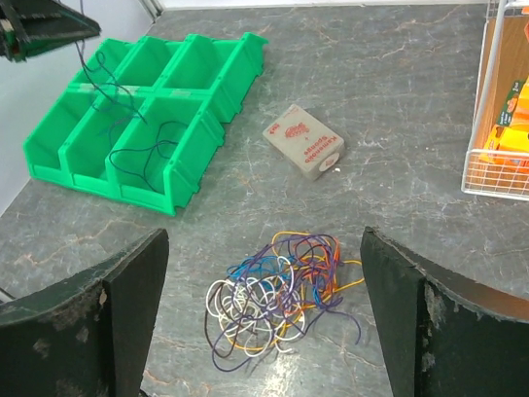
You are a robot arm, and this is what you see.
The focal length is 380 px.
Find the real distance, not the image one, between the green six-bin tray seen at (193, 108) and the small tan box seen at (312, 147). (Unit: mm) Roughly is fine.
206 millimetres
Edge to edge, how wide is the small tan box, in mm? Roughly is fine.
68 millimetres
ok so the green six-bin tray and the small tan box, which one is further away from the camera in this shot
the green six-bin tray
